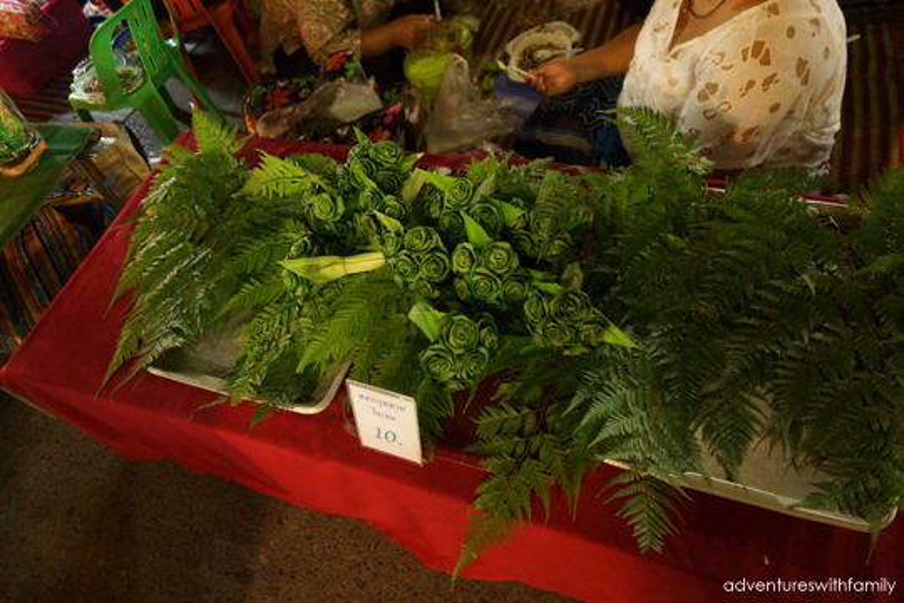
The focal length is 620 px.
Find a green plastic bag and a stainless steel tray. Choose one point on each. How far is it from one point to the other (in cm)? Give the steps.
Green plastic bag: pixel (434, 61), depth: about 155.6 cm
Stainless steel tray: pixel (223, 357), depth: about 83.5 cm
Offset in the image plane: about 72.7 cm
Depth offset = 155.6 - 83.5 = 72.1 cm
Straight-line distance = sqrt(offset in the image plane^2 + depth offset^2) = sqrt(72.7^2 + 72.1^2) = 102.4 cm
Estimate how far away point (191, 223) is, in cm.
83.0
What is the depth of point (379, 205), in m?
0.696
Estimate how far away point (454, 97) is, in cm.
151.8
